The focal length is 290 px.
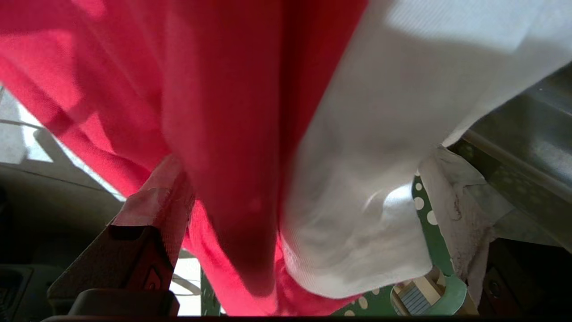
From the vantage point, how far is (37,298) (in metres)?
0.321

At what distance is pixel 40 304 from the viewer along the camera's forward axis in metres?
0.318

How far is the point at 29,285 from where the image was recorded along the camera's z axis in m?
0.326

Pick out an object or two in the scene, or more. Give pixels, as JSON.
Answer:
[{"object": "pink-red garment", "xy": [214, 112]}]

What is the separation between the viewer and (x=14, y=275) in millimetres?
328

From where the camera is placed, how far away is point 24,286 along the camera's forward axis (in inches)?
12.74
